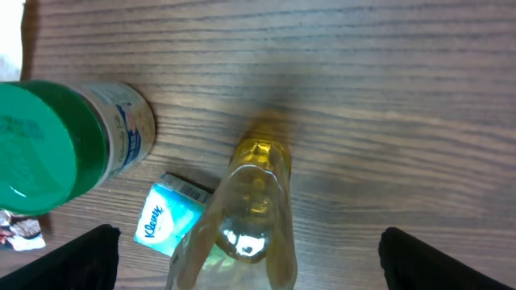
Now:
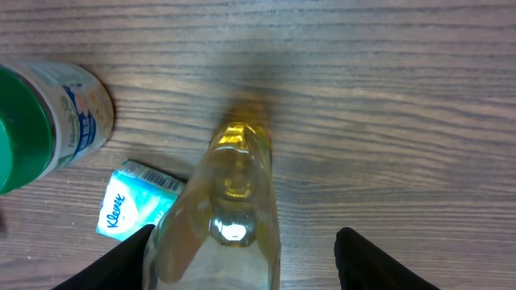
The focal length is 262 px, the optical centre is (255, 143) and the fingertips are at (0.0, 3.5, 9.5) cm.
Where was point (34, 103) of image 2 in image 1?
[94, 122]
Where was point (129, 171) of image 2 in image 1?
[167, 184]
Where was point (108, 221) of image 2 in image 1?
[145, 230]
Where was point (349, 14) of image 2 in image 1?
[385, 39]
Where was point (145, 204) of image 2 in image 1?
[181, 216]
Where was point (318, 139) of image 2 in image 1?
[350, 160]
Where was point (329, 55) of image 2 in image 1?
[364, 79]
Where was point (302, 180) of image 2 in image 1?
[332, 200]
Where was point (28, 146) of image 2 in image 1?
[88, 161]
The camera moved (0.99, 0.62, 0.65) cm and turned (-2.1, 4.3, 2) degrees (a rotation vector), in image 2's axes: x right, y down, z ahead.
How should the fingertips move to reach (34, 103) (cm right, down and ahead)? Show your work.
Match in image 1: (94, 122)
Lens distortion: small
With the camera's turn undone = (94, 122) rotated by (2.1, -4.3, -2) degrees = (64, 117)
Shift in x = 64 − 34 = 30 px
Pixels from centre = 64 − 255 = -191 px
Depth = (focal length × move right − pixels from centre × move ahead) ÷ shift = (262 × 0.99 − (-191) × 0.65) ÷ 30 = (259.38 − (-124.15)) ÷ 30 = 383.53 ÷ 30 = 12.8 cm
Right of the camera ≈ -11.0 cm
Down from the camera ≈ -2.0 cm
Offset = (right, down, depth) − fingertips = (-11.0, -2.0, 12.8) − (0.0, 3.5, 9.5) = (-11.0, -5.5, 3.3) cm
Between the fingers? no
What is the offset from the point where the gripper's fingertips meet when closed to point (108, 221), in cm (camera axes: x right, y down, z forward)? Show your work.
Match in image 1: (145, 230)
Lens distortion: small
With the camera's turn undone = (145, 230) rotated by (2.1, -4.3, -2) degrees = (126, 226)
Shift in x = 126 − 108 = 18 px
Pixels from centre = 126 − 255 = -129 px
Depth = (focal length × move right − pixels from centre × move ahead) ÷ shift = (262 × 0.99 − (-129) × 0.65) ÷ 18 = (259.38 − (-83.85)) ÷ 18 = 343.23 ÷ 18 = 19.1 cm
Right of the camera = (x − centre x) × depth ÷ focal length = (108 − 255) × 19.1 ÷ 262 = -10.7 cm
Down from the camera = (y − centre y) × depth ÷ focal length = (221 − 143) × 19.1 ÷ 262 = 5.7 cm
Offset = (right, down, depth) − fingertips = (-10.7, 5.7, 19.1) − (0.0, 3.5, 9.5) = (-10.7, 2.2, 9.6) cm
Between the fingers? no
